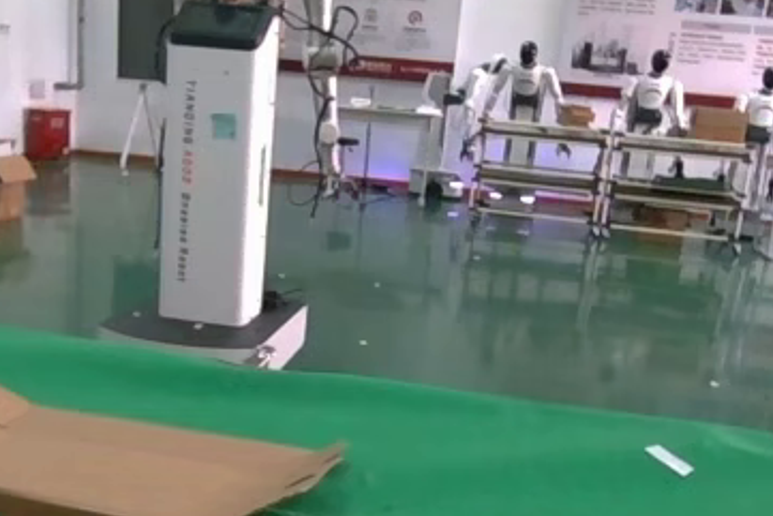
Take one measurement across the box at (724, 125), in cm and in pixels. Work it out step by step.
Actual size ~ 36.2 cm
Edge pixels: (692, 121), (747, 129)
Size in the image = sqrt((747 - 692)**2 + (129 - 121)**2) = 56 px
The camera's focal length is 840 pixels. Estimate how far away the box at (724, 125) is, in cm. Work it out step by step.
Depth = focal length * actual size / size in the image = 840 * 36.2 / 56 = 543.0 cm
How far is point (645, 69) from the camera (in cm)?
618.6
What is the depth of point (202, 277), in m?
2.614
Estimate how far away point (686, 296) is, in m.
4.539
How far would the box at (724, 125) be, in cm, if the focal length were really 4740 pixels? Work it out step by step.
Depth = focal length * actual size / size in the image = 4740 * 36.2 / 56 = 3064.1 cm
